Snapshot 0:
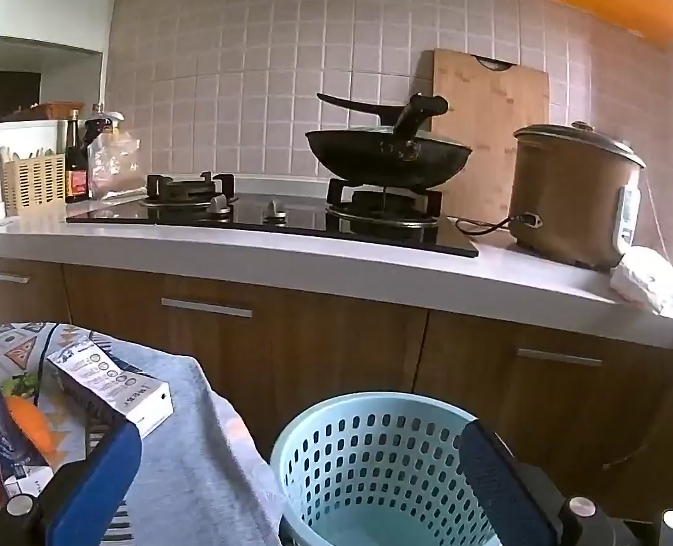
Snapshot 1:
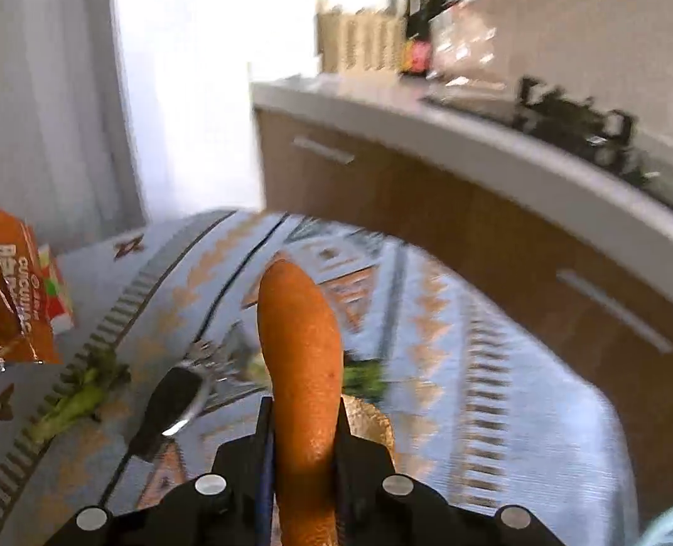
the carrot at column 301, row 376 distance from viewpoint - 10 centimetres
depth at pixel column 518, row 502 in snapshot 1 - 18 centimetres
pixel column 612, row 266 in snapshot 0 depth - 57 centimetres
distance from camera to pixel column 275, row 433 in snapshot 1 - 9 centimetres
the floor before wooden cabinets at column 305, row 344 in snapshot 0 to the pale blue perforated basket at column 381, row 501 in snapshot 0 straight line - 27 centimetres
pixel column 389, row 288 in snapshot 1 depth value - 31 centimetres
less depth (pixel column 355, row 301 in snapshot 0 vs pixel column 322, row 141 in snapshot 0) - pixel column 355, row 301 in snapshot 0
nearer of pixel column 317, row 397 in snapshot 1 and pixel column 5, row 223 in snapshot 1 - pixel column 317, row 397 in snapshot 1
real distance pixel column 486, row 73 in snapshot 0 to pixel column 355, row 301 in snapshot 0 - 77 centimetres
